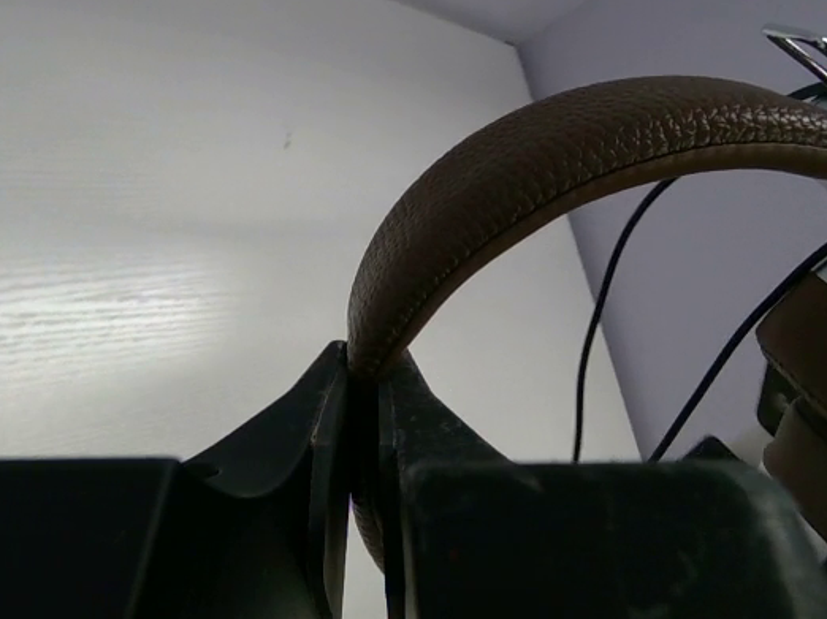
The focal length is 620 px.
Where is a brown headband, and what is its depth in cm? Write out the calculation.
Pixel: (577, 152)
Endpoints: (355, 278), (806, 104)
Apparent size = √((806 - 355)² + (278 - 104)²) = 483 px
Physical size ≈ 8.4 cm
Depth = focal length × physical size / apparent size = 620 × 8.4 / 483 = 10.8 cm
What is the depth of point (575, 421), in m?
0.70
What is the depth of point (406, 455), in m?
0.08
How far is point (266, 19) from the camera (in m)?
0.54
